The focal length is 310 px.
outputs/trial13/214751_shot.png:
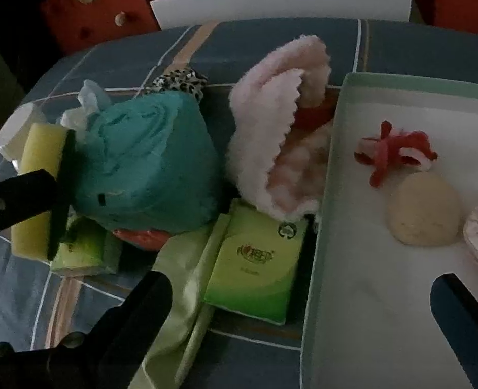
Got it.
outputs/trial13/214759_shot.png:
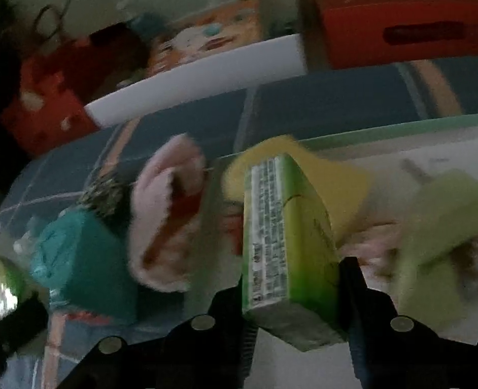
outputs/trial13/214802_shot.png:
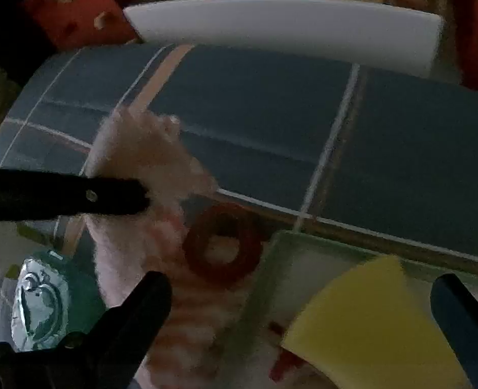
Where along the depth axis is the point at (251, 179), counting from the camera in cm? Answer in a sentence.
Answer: From where the picture was taken, the point at (251, 179) is about 24.6 cm away.
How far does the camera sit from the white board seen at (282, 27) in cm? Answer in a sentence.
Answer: The white board seen at (282, 27) sits 30.0 cm from the camera.
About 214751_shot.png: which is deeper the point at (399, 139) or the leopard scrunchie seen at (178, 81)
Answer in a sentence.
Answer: Between the point at (399, 139) and the leopard scrunchie seen at (178, 81), the greater distance from the camera belongs to the leopard scrunchie seen at (178, 81).
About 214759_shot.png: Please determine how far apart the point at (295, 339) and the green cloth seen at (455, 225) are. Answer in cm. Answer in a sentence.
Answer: The direct distance between the point at (295, 339) and the green cloth seen at (455, 225) works out to 13.1 cm.
